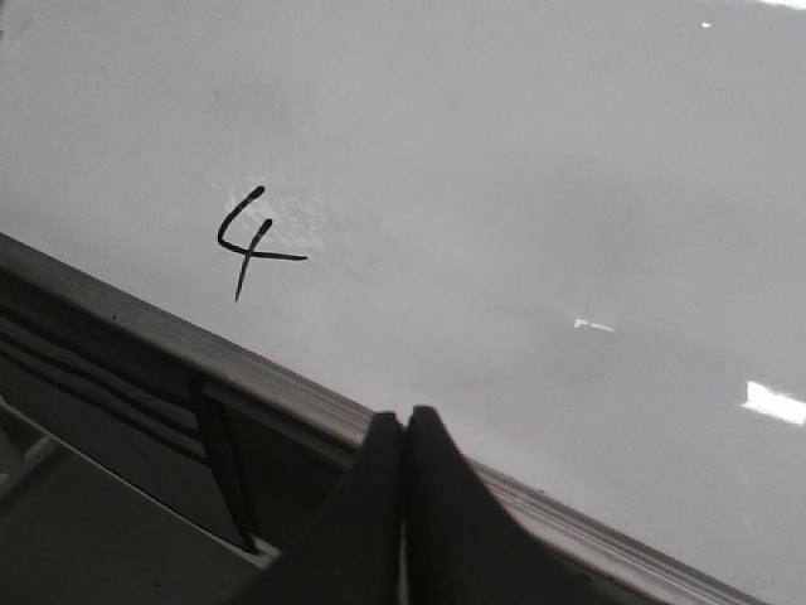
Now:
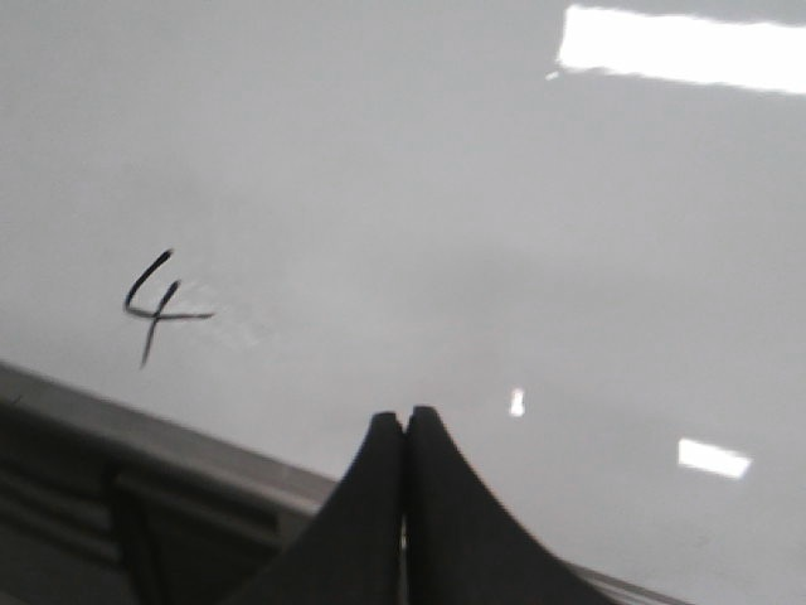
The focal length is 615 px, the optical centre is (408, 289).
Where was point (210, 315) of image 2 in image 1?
[303, 256]
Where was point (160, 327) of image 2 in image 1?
[253, 262]
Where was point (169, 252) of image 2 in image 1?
[262, 187]
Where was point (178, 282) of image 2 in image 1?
[271, 219]
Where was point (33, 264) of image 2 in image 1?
[128, 184]
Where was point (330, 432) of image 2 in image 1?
[419, 390]
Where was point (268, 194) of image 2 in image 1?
[369, 133]
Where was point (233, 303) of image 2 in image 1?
[327, 246]
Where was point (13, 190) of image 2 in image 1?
[108, 105]
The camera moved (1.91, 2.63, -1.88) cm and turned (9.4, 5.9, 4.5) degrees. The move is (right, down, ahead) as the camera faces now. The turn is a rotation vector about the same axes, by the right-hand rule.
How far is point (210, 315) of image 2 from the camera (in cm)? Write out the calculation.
In image 1: (303, 256)
Lens distortion: small
Corrected for the turn = (303, 256) rotated by (-9.4, -5.9, -4.5) degrees = (237, 369)
Shift in y = 369 − 315 = 54 px
Pixels from centre = 369 − 289 = 80 px
Depth = (focal length × move down − pixels from centre × move ahead) ÷ shift = (615 × 2.63 − 80 × (-1.88)) ÷ 54 = (1617.45 − (-150.4)) ÷ 54 = 1767.85 ÷ 54 = 32.7 cm
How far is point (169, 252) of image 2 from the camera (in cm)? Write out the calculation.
In image 1: (262, 187)
Lens distortion: small
Corrected for the turn = (262, 187) rotated by (-9.4, -5.9, -4.5) degrees = (192, 302)
Shift in y = 302 − 252 = 50 px
Pixels from centre = 302 − 289 = 13 px
Depth = (focal length × move down − pixels from centre × move ahead) ÷ shift = (615 × 2.63 − 13 × (-1.88)) ÷ 50 = (1617.45 − (-24.44)) ÷ 50 = 1641.89 ÷ 50 = 32.8 cm
